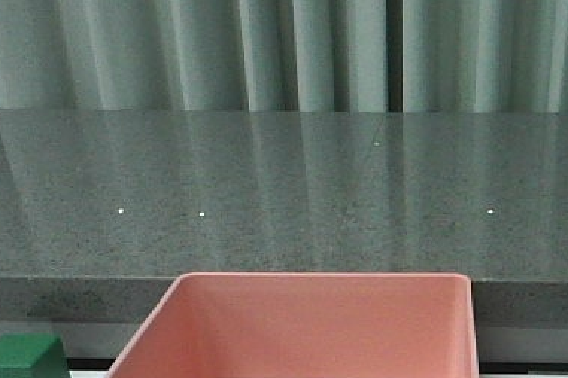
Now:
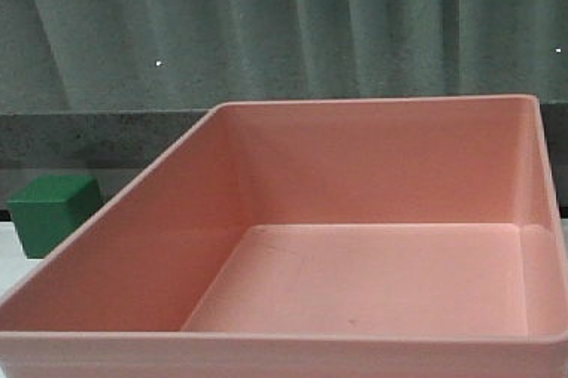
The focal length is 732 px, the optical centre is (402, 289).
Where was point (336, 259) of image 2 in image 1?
out of view
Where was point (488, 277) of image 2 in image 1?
out of view
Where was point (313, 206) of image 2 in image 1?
[266, 363]
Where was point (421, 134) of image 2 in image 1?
[366, 306]
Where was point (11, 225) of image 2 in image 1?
out of view
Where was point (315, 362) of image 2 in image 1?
out of view
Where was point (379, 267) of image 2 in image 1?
out of view
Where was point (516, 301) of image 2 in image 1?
out of view
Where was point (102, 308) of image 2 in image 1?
out of view
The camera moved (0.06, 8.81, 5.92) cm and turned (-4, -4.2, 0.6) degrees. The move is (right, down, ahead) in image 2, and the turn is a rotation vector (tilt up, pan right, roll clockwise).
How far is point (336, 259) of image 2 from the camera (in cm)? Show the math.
Same point in image 1: out of view, so can't triangulate
Estimated depth: about 54.3 cm
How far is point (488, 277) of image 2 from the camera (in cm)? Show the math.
Same point in image 1: out of view, so can't triangulate
Estimated depth: about 50.8 cm
